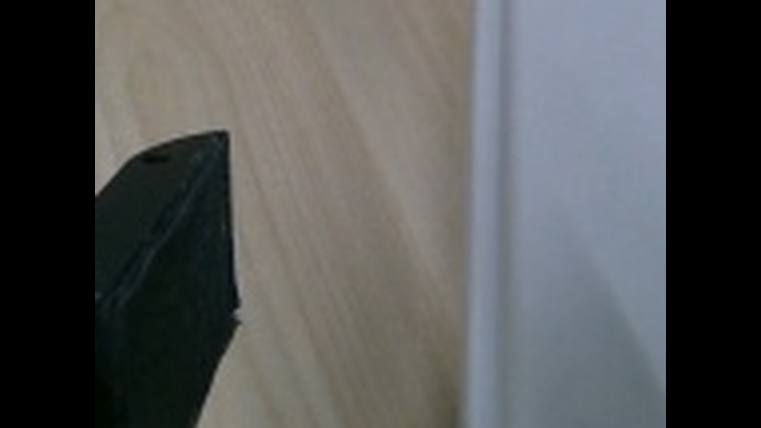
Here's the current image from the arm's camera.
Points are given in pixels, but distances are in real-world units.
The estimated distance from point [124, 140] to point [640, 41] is 101 millimeters.
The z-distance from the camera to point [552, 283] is 134 millimeters.
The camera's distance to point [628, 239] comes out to 136 millimeters.
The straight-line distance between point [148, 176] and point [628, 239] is 79 millimeters.
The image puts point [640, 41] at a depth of 149 millimeters.
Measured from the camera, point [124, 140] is 173 millimeters away.
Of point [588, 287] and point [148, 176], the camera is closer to point [148, 176].
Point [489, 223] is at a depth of 147 millimeters.
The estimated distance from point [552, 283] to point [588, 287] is 5 millimeters.
